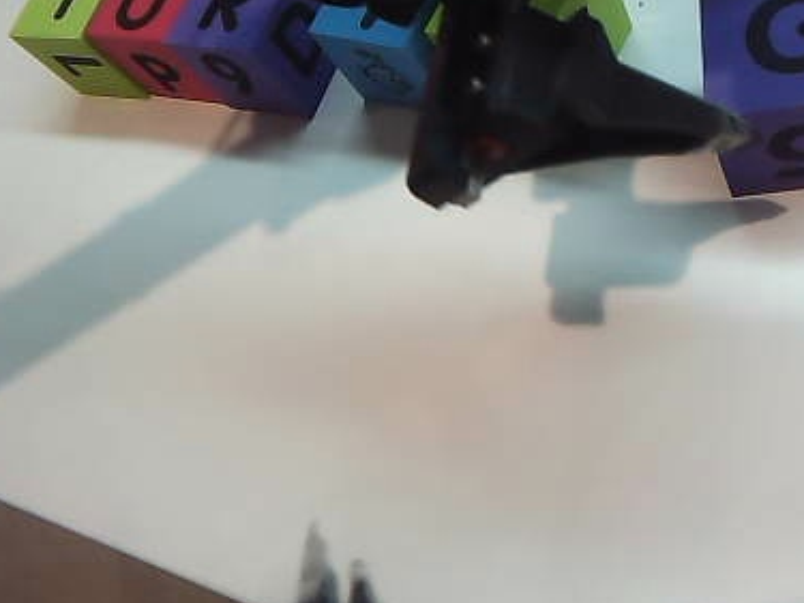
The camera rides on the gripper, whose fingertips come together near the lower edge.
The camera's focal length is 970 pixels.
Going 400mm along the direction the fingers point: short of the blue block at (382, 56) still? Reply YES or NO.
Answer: NO
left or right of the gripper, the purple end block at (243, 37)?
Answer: Left
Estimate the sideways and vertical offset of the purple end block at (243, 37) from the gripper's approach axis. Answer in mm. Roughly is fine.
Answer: 74mm left, 65mm down
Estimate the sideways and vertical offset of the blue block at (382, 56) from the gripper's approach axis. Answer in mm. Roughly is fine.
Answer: 16mm left, 62mm down
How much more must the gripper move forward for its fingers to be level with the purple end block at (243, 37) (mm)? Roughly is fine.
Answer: 314mm
